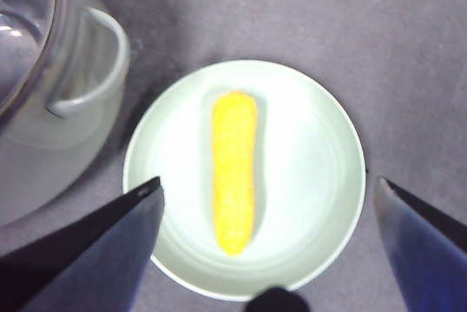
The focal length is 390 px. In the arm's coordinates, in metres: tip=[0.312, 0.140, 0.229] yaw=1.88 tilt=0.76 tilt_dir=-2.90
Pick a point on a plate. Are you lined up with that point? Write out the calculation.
Plate: pixel (320, 165)
Spot straight below the gripper: (253, 233)
Gap right in the picture: about 0.060 m
Gap up in the picture: about 0.060 m
Picture right, in the arm's axes = (cos(yaw), sin(yaw)) = (cos(1.88), sin(1.88)) = (-0.304, 0.953)
Picture up, in the arm's axes = (-sin(yaw), cos(yaw)) = (-0.953, -0.304)
Move = gap right * picture right + gap up * picture up = 0.060 * (-0.304, 0.953) + 0.060 * (-0.953, -0.304) = (-0.075, 0.039) m
New position = tip + move = (0.312, 0.140) + (-0.075, 0.039) = (0.237, 0.179) m
Distance to move = sqrt((-0.075)^2 + 0.039^2) = 0.085 m
Lined up (within 0.02 m)? 0.085 >= 0.02, so no
